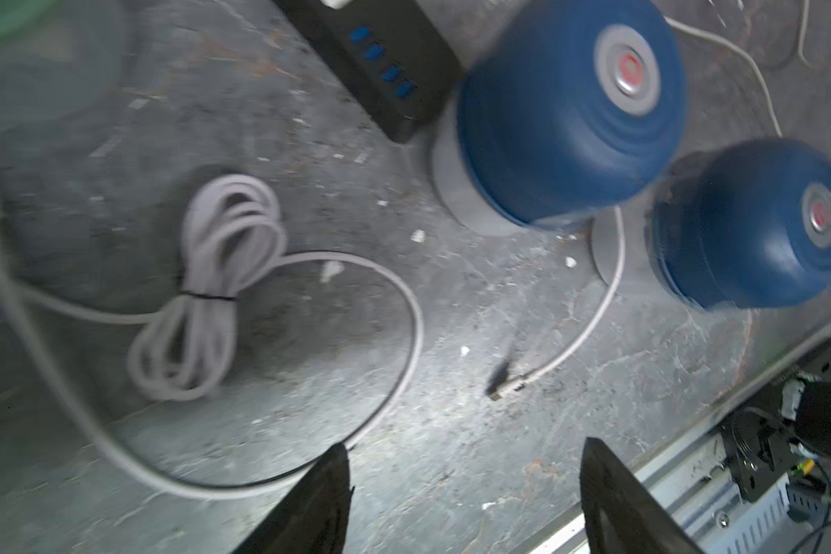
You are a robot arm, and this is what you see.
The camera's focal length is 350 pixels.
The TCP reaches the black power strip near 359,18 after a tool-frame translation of five centimetres left, eleven centimetres up and fourteen centimetres forward.
